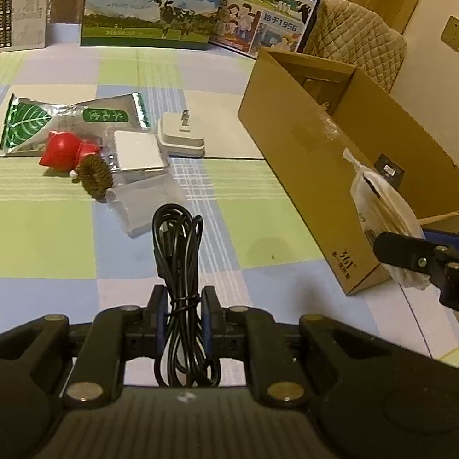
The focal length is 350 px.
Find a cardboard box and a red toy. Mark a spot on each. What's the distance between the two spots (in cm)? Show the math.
Cardboard box: at (301, 141), depth ≈ 40.2 cm
Red toy: at (66, 149), depth ≈ 36.6 cm
Gap across the image ≈ 27.6 cm
Depth gap = 40.2 - 36.6 = 3.6 cm
Straight-line distance = √(gap across the image² + depth gap²) = √(27.6² + 3.6²) = 27.8 cm
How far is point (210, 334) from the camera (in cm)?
9.9
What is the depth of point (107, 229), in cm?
35.0
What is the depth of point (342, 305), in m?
0.35
